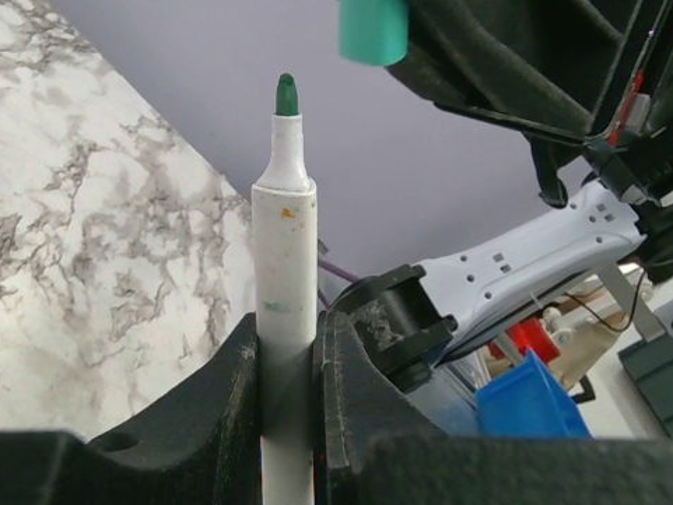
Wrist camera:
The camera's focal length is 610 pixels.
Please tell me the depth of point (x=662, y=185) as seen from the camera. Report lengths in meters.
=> It's roughly 0.286 m from the lens.
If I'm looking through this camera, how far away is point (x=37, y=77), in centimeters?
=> Its depth is about 49.3 cm.
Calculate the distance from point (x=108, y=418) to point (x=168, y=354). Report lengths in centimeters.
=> About 8.2 cm, straight-line.
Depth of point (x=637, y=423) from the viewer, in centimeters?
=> Estimated at 242.5 cm.
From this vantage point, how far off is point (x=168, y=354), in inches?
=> I'd say 16.6 in.
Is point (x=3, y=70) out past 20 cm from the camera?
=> yes
